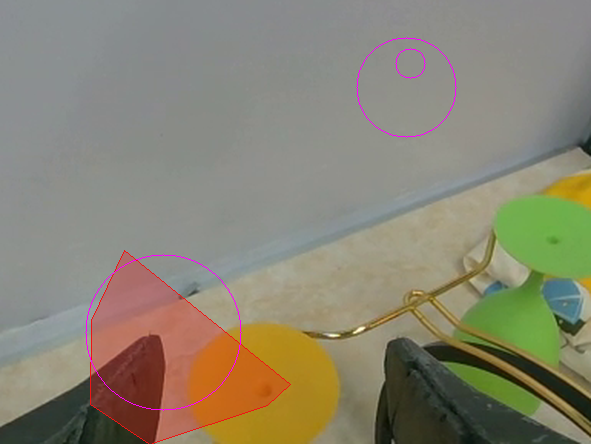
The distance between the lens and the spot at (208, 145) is 57 centimeters.
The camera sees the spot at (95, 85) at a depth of 47 centimeters.
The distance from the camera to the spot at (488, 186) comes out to 81 centimeters.
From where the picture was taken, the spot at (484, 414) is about 9 centimeters away.
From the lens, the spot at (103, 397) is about 10 centimeters away.
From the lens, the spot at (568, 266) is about 36 centimeters away.
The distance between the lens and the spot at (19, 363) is 57 centimeters.
